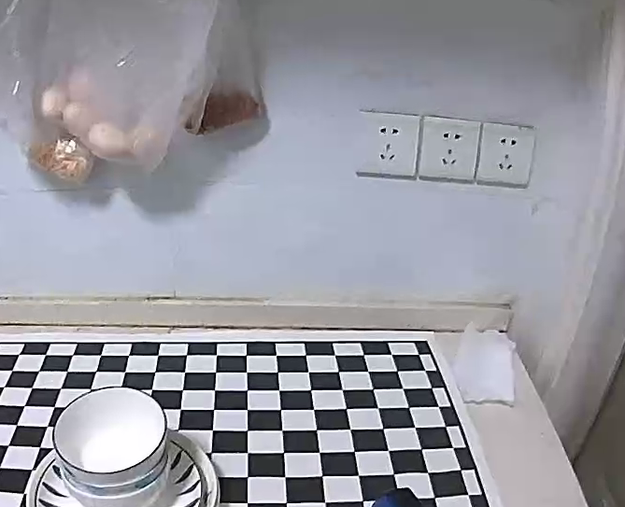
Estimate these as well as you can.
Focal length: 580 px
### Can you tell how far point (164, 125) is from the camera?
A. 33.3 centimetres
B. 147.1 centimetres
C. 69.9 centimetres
C

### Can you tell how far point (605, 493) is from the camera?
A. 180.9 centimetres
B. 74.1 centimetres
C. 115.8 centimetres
B

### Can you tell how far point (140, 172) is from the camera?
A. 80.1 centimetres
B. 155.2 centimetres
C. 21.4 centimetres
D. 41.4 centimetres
A

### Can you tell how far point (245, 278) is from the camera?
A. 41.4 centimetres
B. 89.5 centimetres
B

